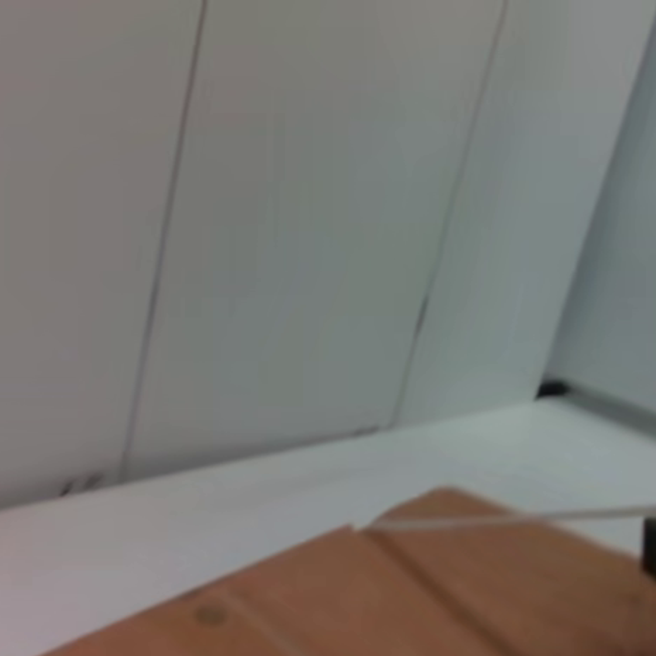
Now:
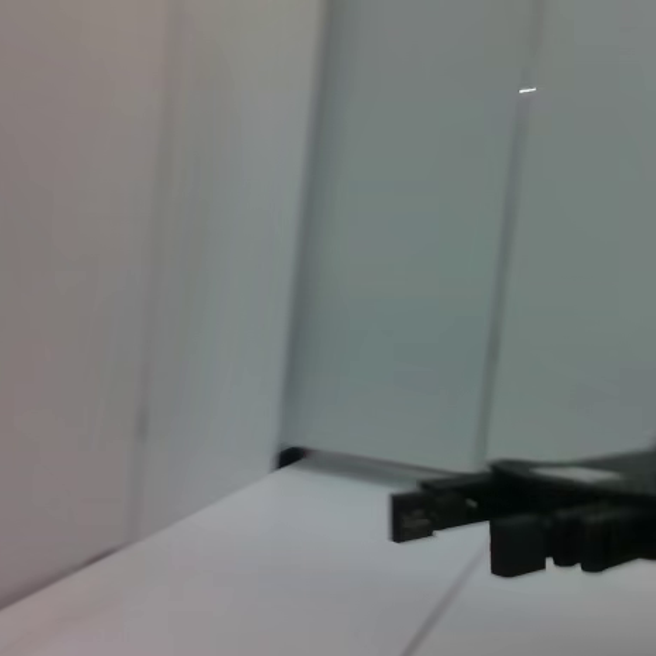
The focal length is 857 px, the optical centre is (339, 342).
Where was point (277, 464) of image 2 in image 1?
[539, 393]
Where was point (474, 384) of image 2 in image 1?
out of view
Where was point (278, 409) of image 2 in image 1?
[554, 337]
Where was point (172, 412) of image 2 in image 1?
[455, 311]
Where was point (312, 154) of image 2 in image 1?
[654, 68]
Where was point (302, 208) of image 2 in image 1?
[630, 125]
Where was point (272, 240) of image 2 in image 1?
[591, 154]
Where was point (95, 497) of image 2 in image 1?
[369, 375]
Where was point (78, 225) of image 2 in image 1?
[411, 96]
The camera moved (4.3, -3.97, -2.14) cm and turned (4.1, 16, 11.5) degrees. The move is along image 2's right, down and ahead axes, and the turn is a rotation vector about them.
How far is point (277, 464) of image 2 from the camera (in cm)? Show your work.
Same point in image 1: (539, 393)
Lens distortion: small
Corrected for the turn = (539, 393) rotated by (-4.1, -16, -11.5) degrees = (310, 436)
Disparity in x = 310 - 277 = 33 px
Pixels from centre = 310 - 339 = -29 px
Depth = (focal length * move right - pixels from centre * move ahead) / disparity = (857 * 4.3 - (-29) * (-2.14)) / 33 = (3685.1 - 62.06) / 33 = 3623.04 / 33 = 109.8 cm
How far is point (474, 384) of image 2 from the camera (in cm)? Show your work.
Same point in image 1: out of view, so can't triangulate
Depth by eye ≈ 105.2 cm
